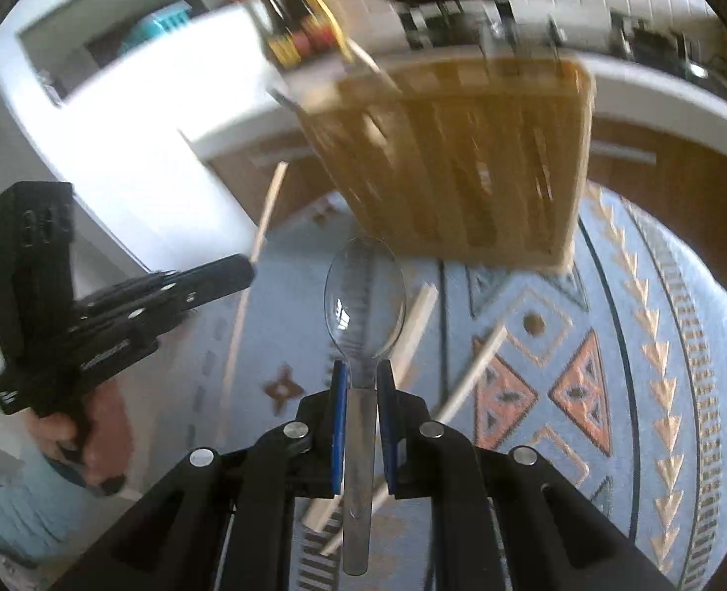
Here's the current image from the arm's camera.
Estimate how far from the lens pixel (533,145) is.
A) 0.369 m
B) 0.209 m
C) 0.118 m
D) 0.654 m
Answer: C)
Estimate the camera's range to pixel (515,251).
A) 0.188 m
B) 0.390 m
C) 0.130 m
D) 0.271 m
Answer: A)
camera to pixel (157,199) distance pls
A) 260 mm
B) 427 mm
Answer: B)
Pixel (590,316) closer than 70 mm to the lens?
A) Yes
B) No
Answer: B)
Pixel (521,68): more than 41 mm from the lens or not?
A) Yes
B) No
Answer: A)
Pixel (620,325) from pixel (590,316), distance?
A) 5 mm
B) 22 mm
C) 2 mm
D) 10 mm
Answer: B)
